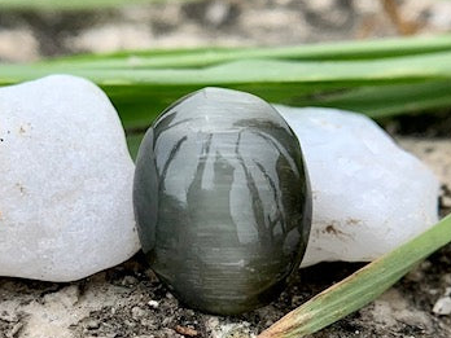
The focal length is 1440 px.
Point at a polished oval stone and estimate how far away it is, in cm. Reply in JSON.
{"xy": [222, 201], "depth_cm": 8.9}
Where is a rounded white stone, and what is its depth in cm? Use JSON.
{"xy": [21, 181], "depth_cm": 9.3}
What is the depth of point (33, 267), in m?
0.094
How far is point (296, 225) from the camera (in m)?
0.092
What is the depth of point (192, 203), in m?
0.090
